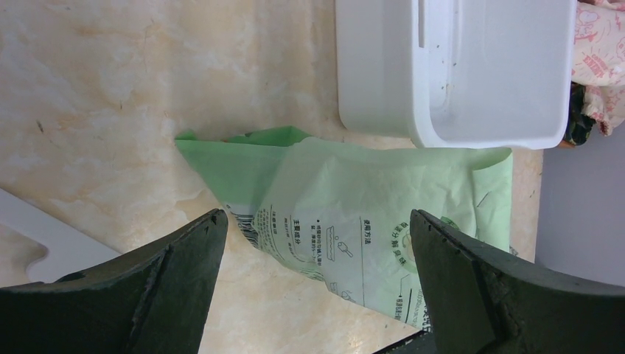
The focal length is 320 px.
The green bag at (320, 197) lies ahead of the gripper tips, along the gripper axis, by 1.9 inches.
